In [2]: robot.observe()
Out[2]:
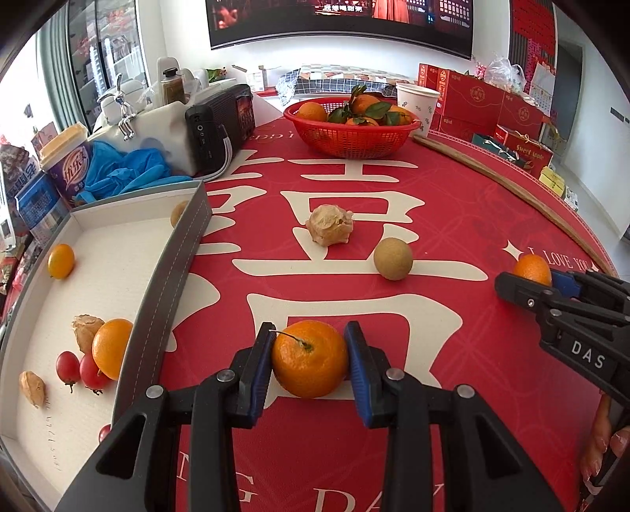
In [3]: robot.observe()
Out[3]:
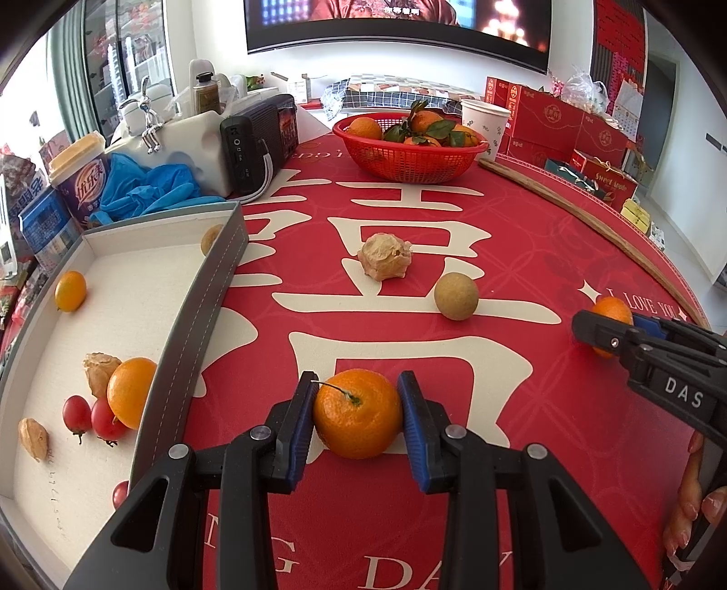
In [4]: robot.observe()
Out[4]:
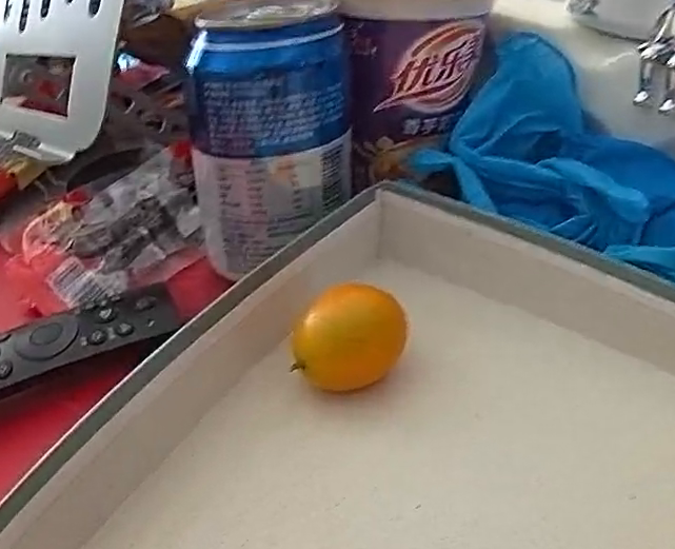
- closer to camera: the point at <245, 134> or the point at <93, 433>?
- The point at <93, 433>
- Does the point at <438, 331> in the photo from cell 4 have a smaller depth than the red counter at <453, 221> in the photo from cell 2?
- No
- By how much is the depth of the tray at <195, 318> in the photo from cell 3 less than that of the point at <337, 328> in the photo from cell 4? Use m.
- 0.069 meters
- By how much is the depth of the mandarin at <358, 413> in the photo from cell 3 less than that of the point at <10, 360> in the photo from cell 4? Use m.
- 0.132 meters
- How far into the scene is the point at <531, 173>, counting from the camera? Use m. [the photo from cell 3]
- ~0.315 meters
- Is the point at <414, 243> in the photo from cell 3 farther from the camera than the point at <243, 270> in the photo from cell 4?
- No
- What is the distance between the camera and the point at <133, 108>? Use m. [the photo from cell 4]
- ~0.359 meters
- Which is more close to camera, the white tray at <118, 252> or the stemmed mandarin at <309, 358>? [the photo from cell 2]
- The stemmed mandarin
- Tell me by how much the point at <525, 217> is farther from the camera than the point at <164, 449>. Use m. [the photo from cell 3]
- ~0.139 meters
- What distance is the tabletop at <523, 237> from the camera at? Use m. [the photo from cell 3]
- ~0.208 meters
